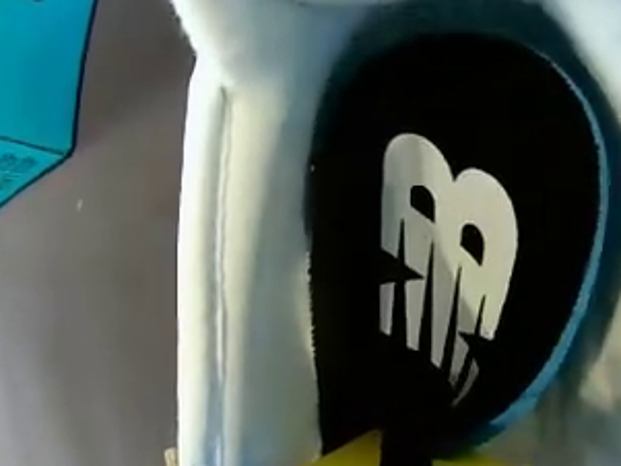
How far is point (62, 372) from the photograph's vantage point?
0.667 feet

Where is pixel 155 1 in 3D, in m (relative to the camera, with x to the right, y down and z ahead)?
(-0.088, -0.121, 0.198)

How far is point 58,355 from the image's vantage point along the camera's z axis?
205 millimetres

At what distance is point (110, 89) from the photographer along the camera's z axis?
7.96 inches

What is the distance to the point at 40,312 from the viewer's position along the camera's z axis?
215mm

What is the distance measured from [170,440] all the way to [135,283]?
0.068 meters

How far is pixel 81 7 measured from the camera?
215 mm

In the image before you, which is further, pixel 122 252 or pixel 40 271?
pixel 40 271

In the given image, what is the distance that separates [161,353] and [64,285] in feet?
0.262

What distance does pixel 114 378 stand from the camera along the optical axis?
18.4 centimetres

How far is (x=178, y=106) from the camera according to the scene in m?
0.178

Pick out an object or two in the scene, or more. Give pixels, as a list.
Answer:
- black insole [463,254]

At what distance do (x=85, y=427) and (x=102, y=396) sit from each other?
0.095 feet

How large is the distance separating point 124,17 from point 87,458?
0.776 ft

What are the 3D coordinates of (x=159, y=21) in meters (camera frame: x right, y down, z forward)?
(-0.081, -0.105, 0.193)

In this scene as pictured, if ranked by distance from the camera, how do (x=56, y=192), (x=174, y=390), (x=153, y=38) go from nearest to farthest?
(x=174, y=390) → (x=153, y=38) → (x=56, y=192)

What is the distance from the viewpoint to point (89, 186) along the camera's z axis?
20.0 centimetres

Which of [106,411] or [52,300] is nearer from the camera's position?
[106,411]
